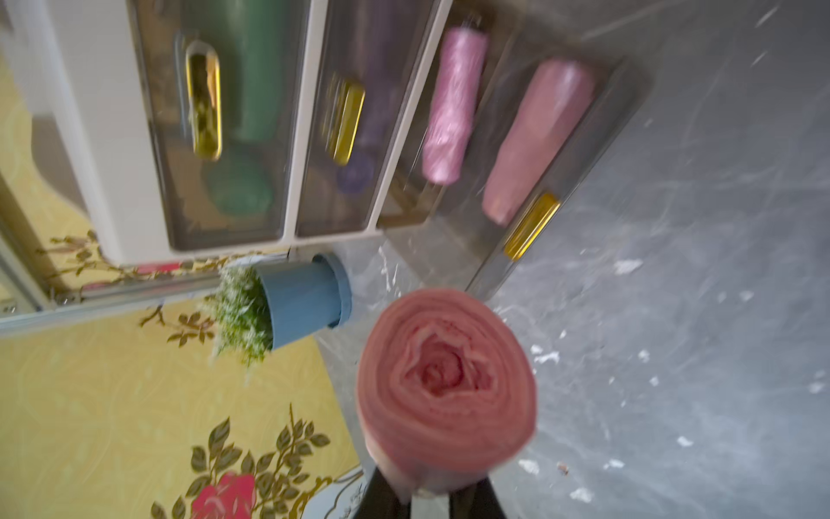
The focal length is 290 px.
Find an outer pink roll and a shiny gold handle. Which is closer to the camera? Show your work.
Outer pink roll: pixel (465, 413), depth ~ 7.5 cm
Shiny gold handle: pixel (543, 209), depth ~ 18.5 cm
Depths: 7.5 < 18.5
Closer: outer pink roll
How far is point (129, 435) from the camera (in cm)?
49.8
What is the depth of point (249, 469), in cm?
55.2
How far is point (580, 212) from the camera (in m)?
0.221
